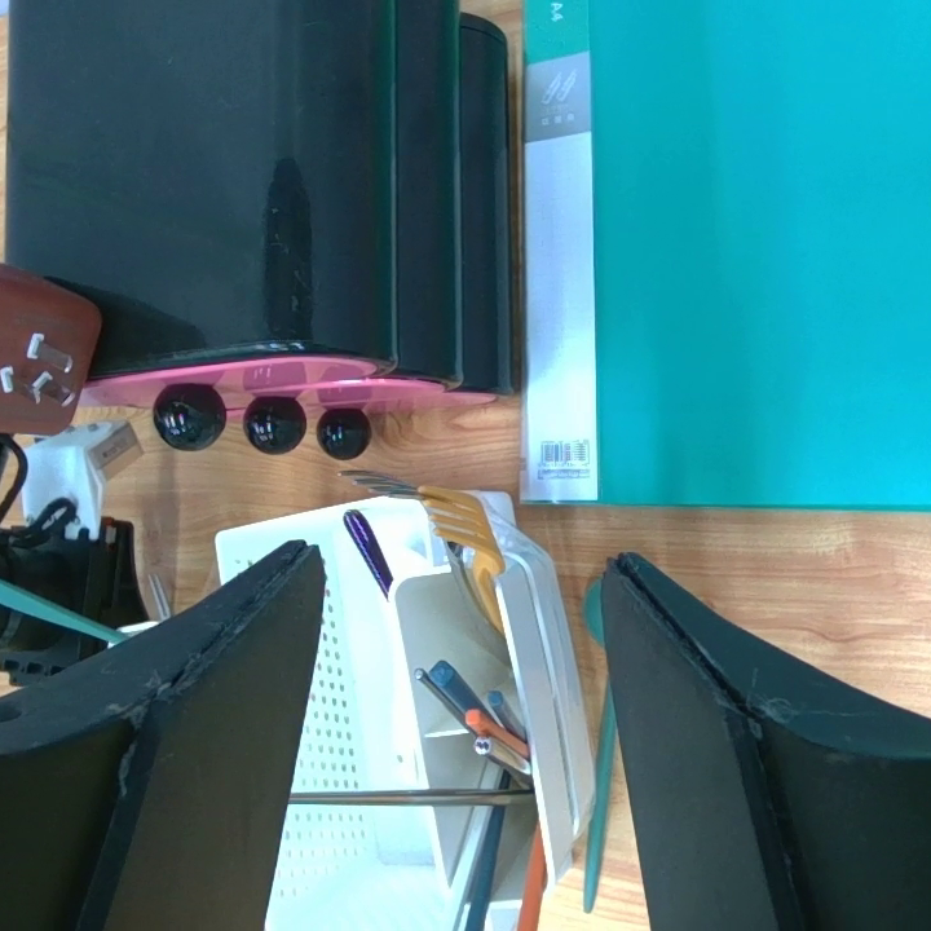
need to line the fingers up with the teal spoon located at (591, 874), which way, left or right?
right

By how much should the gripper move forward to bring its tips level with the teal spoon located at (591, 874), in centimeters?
2.6 centimetres

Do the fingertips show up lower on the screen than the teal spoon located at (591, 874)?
no

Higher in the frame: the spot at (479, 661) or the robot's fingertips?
the robot's fingertips

